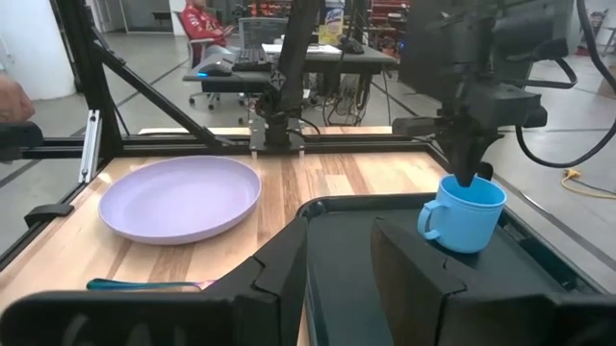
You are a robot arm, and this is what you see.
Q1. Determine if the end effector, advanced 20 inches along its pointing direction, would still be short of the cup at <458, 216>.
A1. No.

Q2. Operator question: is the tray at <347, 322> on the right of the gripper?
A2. Yes.

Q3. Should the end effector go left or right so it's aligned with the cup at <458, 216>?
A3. Right, that's it.

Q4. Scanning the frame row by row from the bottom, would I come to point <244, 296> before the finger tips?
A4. Yes.

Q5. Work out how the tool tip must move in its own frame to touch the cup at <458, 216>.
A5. Move the gripper 18.9 centimeters to the right, 14.4 centimeters down and 27.6 centimeters forward.

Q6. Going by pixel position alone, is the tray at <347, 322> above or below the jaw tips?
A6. In the picture, the tray at <347, 322> is below the jaw tips.

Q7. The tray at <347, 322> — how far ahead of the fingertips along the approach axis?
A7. That'd be 16.9 centimeters.

